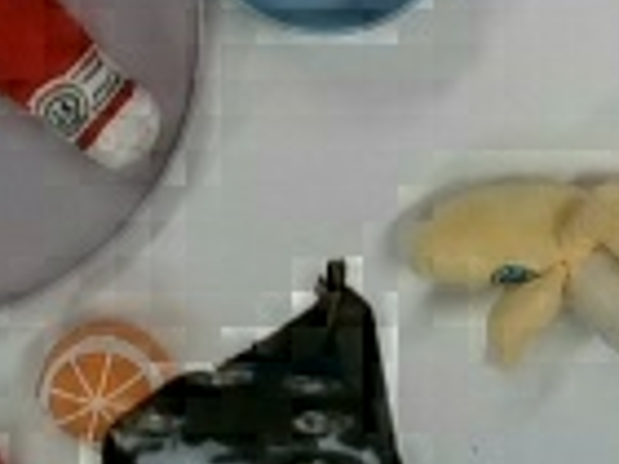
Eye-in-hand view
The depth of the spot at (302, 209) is 0.58 meters.
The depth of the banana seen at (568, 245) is 0.58 meters.
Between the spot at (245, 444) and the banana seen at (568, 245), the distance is 0.47 meters.
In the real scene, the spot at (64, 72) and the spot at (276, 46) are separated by 0.09 meters, point to point.
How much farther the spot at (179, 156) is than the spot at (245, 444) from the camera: 0.45 meters.
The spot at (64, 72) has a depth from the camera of 0.54 meters.
